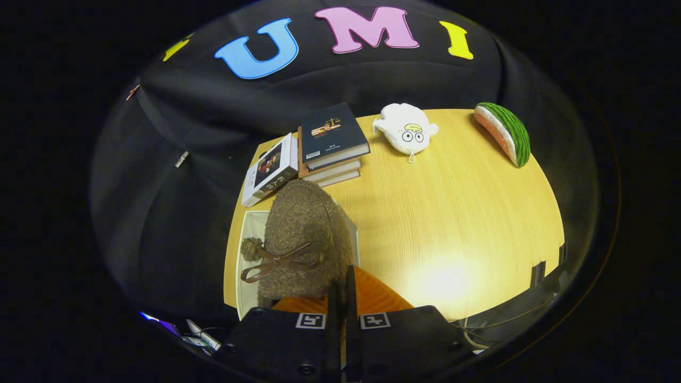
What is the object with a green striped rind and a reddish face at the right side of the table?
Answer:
A plush watermelon slice
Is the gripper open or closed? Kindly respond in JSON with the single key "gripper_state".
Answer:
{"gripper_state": "closed"}
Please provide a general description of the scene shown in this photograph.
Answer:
A wooden table stands before a dark cloth backdrop decorated with large colourful letters. Books, a white plush toy with big eyes, a watermelon-slice plush and a brown fuzzy shoe-like item are arranged on it. The jaws of a gripper are visible at the bottom of the view.
What's the depth of the wooden table at column 453, row 213 in this frame? Say it as you would aloud.
Answer:
thirty-seven centimetres
